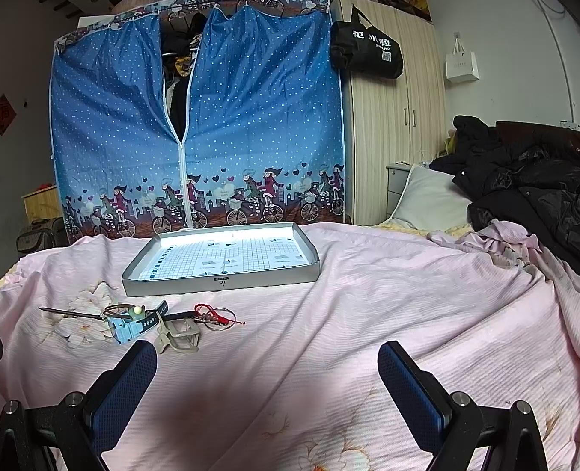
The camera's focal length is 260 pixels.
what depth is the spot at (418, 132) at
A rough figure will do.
133 cm
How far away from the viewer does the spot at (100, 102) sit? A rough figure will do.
94 cm
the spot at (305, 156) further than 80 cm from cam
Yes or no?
yes
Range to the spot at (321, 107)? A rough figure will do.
116 cm
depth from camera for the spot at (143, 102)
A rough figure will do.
98 cm
